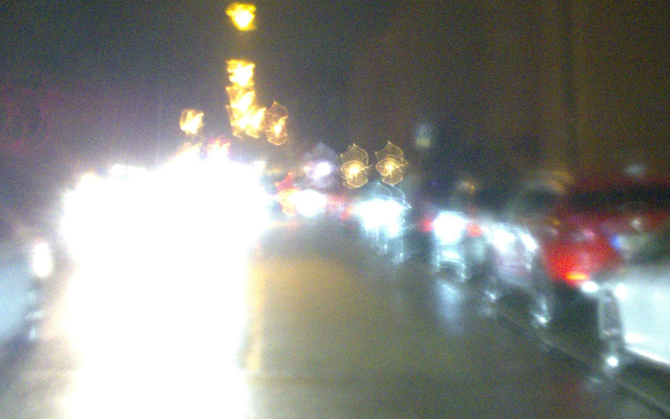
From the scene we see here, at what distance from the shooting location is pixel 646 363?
9221 mm

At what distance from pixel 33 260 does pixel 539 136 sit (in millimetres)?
44241

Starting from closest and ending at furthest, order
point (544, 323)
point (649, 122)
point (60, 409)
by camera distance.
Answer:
point (60, 409) < point (544, 323) < point (649, 122)

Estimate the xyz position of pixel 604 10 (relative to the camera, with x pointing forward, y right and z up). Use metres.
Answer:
(41.89, 9.18, 6.73)

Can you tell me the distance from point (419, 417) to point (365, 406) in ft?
1.51

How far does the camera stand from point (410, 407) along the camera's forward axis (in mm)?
8396

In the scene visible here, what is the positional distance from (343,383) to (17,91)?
146 ft

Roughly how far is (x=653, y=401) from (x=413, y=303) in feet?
24.0

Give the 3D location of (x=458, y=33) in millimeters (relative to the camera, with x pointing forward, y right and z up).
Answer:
(79252, 7959, 11275)

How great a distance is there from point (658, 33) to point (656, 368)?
34677mm

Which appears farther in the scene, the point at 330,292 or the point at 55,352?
the point at 330,292

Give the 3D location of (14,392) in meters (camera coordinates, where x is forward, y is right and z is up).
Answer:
(8.78, -2.29, -1.29)

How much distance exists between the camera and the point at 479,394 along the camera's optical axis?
29.6 ft

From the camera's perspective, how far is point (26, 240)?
10.6 meters

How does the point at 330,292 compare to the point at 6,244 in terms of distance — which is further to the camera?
the point at 330,292

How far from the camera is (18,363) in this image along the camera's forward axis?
10.2 meters

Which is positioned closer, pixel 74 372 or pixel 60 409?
pixel 60 409

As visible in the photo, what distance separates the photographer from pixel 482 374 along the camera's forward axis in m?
10.2

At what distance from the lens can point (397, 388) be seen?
9.48 m

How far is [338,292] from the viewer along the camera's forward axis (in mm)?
17703

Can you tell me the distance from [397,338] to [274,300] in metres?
3.83

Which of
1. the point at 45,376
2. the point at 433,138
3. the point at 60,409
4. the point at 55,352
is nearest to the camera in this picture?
the point at 60,409

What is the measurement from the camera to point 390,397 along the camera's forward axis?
881 cm
